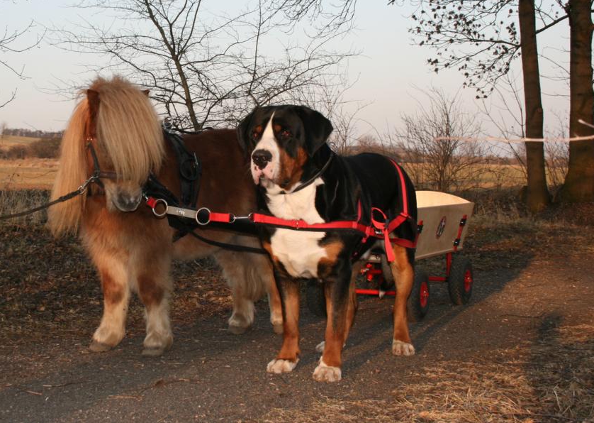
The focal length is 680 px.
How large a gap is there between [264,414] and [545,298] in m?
4.52

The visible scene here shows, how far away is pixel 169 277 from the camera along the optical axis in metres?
5.06

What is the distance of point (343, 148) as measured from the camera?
11905mm

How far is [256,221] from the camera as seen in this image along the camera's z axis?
4.28 m

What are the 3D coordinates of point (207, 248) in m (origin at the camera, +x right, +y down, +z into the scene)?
(-0.73, 0.30, 5.56)

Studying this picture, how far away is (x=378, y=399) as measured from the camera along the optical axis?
3845 millimetres

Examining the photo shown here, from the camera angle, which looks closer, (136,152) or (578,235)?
(136,152)

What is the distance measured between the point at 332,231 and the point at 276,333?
5.86 feet

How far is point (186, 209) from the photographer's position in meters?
4.88

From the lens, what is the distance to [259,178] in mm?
3955

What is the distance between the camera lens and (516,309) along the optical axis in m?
6.66

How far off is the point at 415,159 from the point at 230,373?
10.1 meters

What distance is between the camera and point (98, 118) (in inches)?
181

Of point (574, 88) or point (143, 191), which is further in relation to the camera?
point (574, 88)

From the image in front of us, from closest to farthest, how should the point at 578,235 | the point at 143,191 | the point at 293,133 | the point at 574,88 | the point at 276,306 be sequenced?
the point at 293,133 → the point at 143,191 → the point at 276,306 → the point at 578,235 → the point at 574,88

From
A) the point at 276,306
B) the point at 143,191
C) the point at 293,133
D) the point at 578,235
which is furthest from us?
the point at 578,235

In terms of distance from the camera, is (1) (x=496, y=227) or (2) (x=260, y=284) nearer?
(2) (x=260, y=284)

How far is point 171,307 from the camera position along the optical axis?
6.66 metres

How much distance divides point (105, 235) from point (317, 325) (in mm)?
2148

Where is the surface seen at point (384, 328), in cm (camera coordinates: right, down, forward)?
(76, 101, 587)

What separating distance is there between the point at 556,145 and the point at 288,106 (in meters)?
14.5

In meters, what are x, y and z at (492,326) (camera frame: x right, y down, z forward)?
(1.71, 1.00, 5.93)

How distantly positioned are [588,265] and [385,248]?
591 cm
